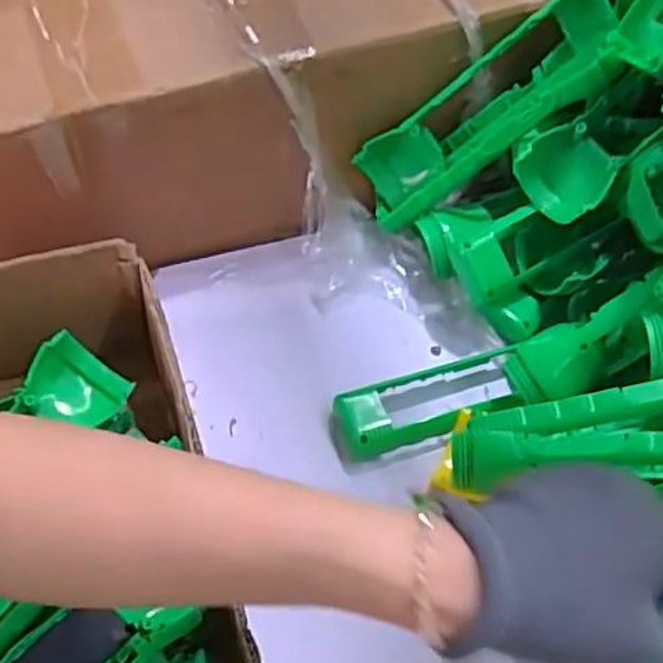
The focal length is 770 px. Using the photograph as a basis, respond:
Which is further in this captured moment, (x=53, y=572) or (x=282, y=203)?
(x=282, y=203)

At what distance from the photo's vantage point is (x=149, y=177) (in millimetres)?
474

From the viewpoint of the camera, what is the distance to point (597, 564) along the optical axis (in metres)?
0.253

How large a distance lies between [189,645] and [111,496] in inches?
6.17

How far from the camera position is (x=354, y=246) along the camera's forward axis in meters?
0.519

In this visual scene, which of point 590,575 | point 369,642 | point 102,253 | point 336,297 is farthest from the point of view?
point 336,297

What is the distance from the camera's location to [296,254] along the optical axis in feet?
1.731

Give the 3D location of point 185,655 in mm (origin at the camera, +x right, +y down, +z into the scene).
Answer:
(-77, 171, 379)

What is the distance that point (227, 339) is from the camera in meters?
0.499

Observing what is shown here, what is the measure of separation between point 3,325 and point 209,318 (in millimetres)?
121

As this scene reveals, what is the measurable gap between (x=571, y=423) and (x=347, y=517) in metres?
0.165

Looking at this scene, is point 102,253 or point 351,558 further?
point 102,253

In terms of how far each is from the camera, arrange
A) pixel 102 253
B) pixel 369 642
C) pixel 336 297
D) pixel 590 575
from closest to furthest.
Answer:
pixel 590 575 < pixel 369 642 < pixel 102 253 < pixel 336 297

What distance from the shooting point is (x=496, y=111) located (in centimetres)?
51.0

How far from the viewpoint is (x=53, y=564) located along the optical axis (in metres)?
0.274

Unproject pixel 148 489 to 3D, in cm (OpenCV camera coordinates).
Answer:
(-6.6, 5.8, 27.1)

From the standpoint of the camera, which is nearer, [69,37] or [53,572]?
[53,572]

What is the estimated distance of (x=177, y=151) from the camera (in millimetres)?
466

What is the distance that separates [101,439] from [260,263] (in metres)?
0.255

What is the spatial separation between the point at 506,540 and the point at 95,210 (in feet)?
1.083

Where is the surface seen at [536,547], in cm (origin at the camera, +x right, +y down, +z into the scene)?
(7.3, 7.7, 26.0)

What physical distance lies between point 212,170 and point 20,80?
4.26 inches

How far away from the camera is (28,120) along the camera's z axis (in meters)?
0.424
